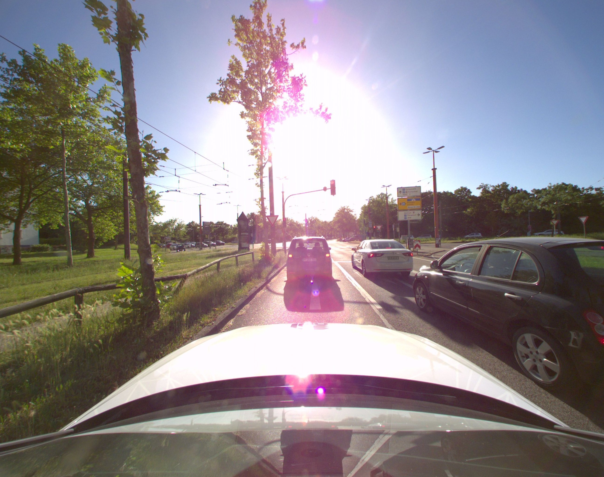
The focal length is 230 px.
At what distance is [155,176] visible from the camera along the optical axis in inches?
156

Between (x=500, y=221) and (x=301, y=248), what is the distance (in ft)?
232

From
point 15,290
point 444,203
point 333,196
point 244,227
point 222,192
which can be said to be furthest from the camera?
point 444,203

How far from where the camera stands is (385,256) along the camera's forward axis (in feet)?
26.5

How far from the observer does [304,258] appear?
8.19 m

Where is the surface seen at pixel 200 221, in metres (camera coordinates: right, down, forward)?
(-24.01, -3.41, 51.33)

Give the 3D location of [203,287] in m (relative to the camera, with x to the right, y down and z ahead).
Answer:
(-2.39, 1.15, 5.25)

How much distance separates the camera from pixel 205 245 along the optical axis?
60.9m

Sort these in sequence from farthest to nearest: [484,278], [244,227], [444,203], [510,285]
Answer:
1. [444,203]
2. [244,227]
3. [484,278]
4. [510,285]

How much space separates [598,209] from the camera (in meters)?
51.0

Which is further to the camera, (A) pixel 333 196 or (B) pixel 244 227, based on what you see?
(B) pixel 244 227

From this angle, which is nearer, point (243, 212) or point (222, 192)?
point (222, 192)

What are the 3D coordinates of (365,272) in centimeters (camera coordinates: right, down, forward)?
(229, 135, 880)

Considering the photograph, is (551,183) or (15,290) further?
(551,183)

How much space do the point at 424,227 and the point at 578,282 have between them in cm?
7007

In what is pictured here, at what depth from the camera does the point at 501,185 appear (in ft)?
207

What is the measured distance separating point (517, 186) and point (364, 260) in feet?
236

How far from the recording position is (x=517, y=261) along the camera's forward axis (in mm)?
2968

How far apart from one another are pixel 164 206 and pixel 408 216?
3138cm

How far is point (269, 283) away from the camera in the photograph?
25.3 ft

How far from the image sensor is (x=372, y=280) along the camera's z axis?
26.8 feet

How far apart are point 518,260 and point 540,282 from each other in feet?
2.34

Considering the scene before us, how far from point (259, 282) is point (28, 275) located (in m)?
10.2
